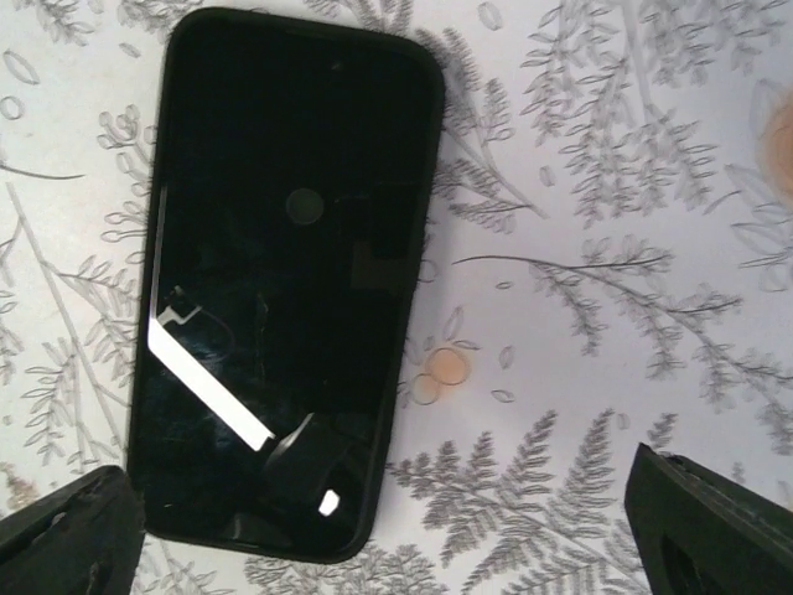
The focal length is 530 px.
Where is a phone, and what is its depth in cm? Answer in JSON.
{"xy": [302, 102], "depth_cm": 14.5}
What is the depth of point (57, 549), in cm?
7.3
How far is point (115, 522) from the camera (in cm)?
8.8
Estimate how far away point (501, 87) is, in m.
0.15
